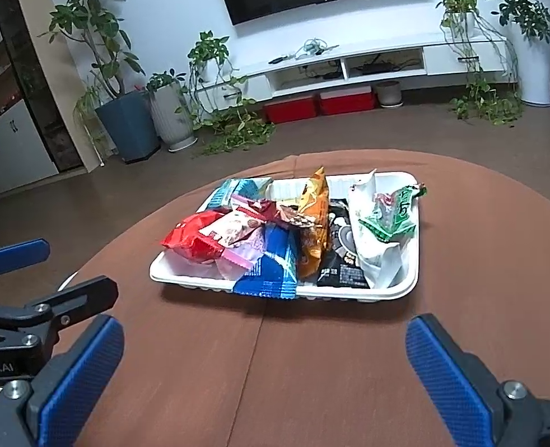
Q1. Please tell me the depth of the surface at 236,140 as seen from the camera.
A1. 218 cm.

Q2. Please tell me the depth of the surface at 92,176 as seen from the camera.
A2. 260 cm.

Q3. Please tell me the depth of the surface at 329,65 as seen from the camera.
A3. 209 cm.

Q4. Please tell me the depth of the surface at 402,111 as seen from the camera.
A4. 212 cm.

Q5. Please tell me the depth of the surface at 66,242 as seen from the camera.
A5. 170 cm.

